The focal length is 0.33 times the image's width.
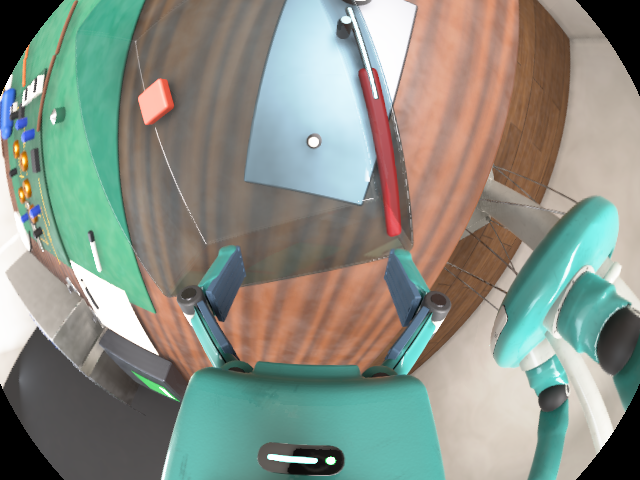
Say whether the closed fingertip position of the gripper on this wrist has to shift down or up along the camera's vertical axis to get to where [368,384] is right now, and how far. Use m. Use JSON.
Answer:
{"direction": "down", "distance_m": 0.024}

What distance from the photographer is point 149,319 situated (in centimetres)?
44.4

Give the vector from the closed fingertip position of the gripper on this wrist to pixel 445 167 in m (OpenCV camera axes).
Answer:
(0.175, -0.114, 0.107)

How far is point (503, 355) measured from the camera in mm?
306

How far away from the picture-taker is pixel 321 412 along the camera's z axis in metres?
0.039

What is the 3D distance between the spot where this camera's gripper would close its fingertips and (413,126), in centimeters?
21.3

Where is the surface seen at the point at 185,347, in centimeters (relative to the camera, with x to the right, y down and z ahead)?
(-41.6, 33.2, 50.2)

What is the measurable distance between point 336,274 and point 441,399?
7.619 feet

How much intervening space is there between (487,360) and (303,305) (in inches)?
74.44

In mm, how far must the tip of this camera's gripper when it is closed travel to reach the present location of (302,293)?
236

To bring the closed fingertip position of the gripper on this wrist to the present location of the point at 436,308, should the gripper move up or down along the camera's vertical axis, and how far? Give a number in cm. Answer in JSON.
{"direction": "down", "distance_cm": 1.7}

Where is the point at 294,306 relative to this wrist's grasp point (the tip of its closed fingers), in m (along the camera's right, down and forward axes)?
(-0.044, 0.108, 0.239)

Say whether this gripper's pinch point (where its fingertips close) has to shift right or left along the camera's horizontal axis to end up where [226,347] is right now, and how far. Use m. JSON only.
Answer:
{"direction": "left", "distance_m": 0.033}

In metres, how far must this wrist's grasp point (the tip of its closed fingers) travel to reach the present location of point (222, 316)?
0.066

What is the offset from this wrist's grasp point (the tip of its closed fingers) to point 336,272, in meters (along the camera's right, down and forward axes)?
(0.030, 0.037, 0.197)

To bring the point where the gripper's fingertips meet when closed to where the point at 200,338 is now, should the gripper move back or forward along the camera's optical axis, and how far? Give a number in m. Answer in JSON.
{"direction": "back", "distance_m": 0.059}

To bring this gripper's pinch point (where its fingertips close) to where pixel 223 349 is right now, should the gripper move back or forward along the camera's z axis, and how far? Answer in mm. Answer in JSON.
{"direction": "back", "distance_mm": 68}

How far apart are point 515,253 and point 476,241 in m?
0.561

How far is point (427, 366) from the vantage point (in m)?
1.926

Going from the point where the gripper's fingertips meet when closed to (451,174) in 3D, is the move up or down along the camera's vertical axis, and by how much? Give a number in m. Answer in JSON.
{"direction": "up", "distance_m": 0.106}
